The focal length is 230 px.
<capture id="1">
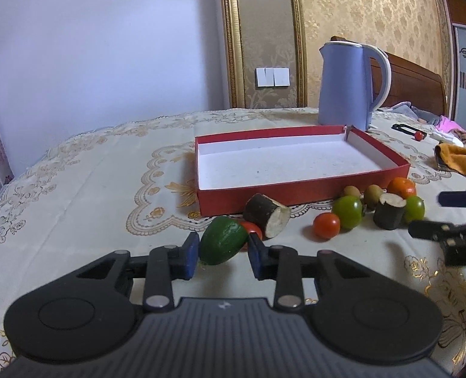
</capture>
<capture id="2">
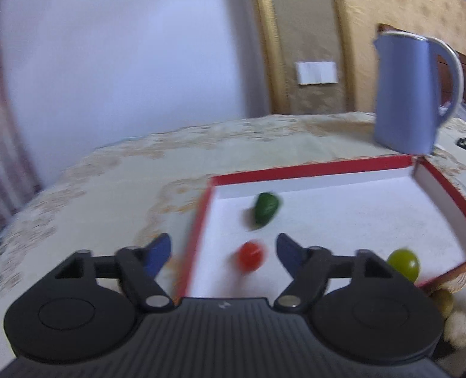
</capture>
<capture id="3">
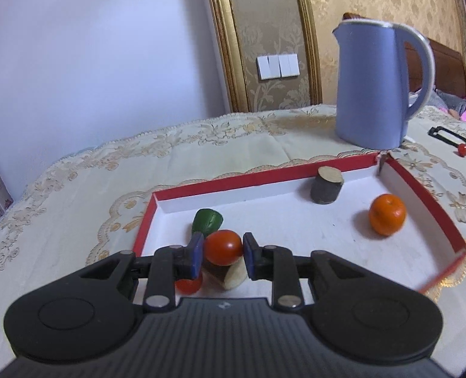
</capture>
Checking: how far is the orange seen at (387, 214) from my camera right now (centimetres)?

Approximately 18.7 cm

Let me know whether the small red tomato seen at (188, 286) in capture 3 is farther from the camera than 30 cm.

No

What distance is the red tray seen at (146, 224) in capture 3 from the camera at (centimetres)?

Approximately 23.4 cm

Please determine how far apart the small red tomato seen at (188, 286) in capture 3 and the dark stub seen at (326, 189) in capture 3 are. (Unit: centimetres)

Approximately 17.9 cm

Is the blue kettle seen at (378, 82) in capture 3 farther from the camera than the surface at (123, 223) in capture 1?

Yes

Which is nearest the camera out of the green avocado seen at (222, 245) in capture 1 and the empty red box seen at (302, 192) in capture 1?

The green avocado

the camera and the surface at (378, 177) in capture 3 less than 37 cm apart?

Yes

